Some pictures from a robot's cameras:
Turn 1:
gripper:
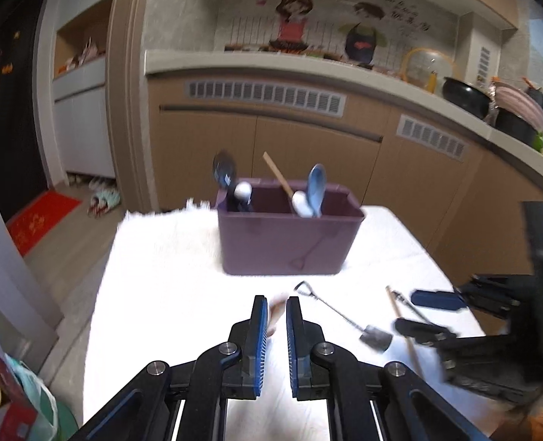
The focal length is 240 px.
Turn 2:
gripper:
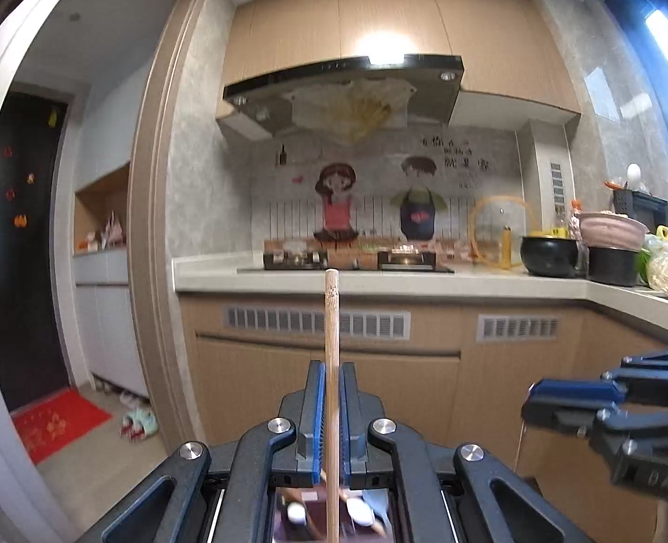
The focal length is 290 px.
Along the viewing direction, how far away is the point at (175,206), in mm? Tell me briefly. 919 mm or so.
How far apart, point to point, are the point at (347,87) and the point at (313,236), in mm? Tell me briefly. 735 mm
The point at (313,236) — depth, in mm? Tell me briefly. About 1413 mm.
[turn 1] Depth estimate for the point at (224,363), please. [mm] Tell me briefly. Depth: 68 mm.
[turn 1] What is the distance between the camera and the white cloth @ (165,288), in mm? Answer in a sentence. It's about 287 mm away.
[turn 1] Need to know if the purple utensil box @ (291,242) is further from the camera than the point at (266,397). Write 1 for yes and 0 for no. 1
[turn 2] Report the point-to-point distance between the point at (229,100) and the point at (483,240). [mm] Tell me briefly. Close to 1258 mm.
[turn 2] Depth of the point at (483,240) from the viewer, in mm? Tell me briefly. Maybe 1208 mm.
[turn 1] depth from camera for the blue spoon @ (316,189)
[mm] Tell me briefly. 330 mm, roughly.
